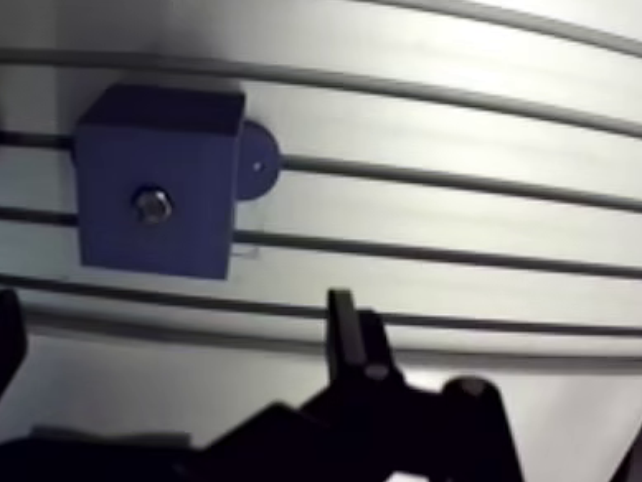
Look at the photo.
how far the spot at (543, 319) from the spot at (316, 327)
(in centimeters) 15.8
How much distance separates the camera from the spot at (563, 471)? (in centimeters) 48.1
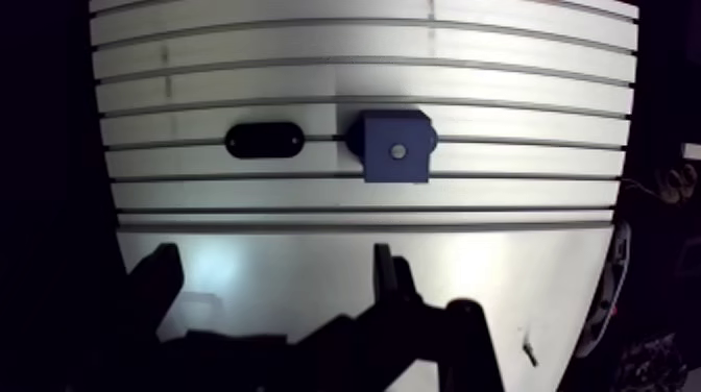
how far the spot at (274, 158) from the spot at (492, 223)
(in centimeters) 32.2
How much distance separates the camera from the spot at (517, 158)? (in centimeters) 51.8
